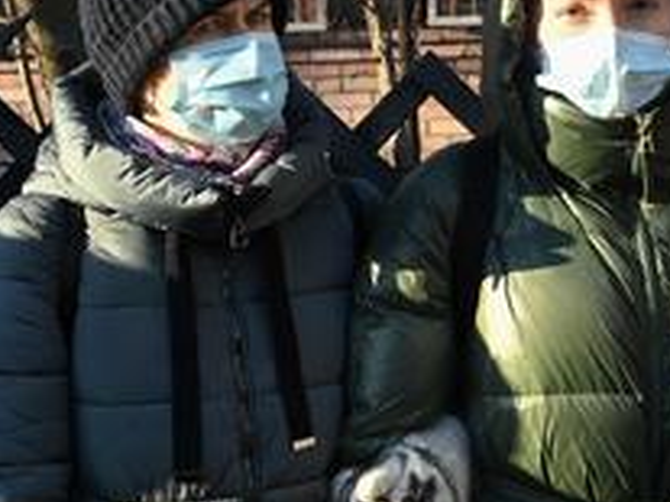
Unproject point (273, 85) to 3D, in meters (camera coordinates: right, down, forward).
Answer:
(-0.08, -0.21, 2.12)

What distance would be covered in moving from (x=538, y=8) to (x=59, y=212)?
652 millimetres

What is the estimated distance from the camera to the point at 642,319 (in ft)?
6.79

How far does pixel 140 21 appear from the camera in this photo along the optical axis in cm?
210

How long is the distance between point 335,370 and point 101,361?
29 centimetres

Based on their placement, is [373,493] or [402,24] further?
[402,24]

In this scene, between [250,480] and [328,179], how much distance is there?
1.32 ft

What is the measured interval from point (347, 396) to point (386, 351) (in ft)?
0.27

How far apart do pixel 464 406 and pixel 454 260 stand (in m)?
0.19

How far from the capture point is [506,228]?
2.14 meters

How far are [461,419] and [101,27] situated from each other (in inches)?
26.3

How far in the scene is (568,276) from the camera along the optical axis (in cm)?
208

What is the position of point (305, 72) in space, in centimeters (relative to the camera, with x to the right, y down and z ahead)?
(-16, -100, 950)

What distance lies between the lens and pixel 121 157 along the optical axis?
204 centimetres

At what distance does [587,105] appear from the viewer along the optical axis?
2061 millimetres

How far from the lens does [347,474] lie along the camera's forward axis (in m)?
2.09

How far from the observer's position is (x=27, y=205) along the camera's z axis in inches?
82.3

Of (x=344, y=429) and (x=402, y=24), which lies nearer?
(x=344, y=429)

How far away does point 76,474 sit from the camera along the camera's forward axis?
2.07 metres

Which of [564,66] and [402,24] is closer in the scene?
[564,66]

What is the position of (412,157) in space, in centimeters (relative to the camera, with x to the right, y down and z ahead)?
(21, -26, 460)
